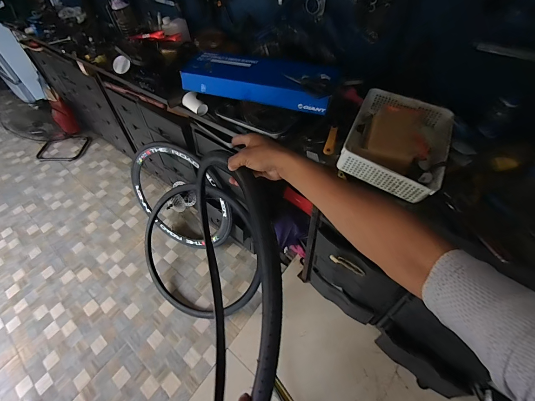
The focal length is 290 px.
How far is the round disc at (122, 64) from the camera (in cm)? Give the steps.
Opposite edges: (121, 55), (121, 74)
Physical size ≈ 9.8 cm
Size in the image = 74 - 55 = 19 px
Depth = focal length * physical size / size in the image = 290 * 9.8 / 19 = 149.6 cm
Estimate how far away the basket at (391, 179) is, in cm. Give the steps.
Opposite edges: (350, 129), (446, 167)
Physical size ≈ 30.4 cm
Size in the image = sqrt((446 - 350)^2 + (167 - 129)^2) = 103 px
Depth = focal length * physical size / size in the image = 290 * 30.4 / 103 = 85.6 cm
